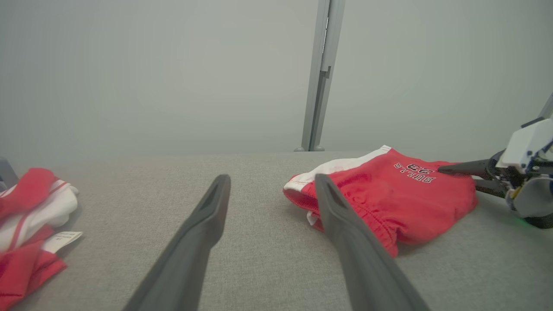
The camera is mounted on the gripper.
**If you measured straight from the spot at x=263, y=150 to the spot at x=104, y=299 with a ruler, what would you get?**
56.2 centimetres

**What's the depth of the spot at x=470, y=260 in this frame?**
20.7 centimetres

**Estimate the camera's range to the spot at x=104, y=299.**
15.7 centimetres

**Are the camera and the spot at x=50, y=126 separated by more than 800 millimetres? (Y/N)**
N

